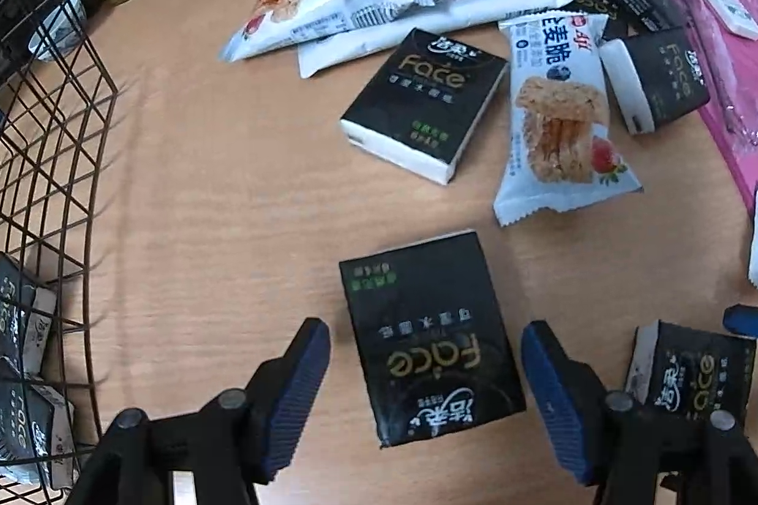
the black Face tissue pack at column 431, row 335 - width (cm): 4.5
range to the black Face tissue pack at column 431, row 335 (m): 0.109
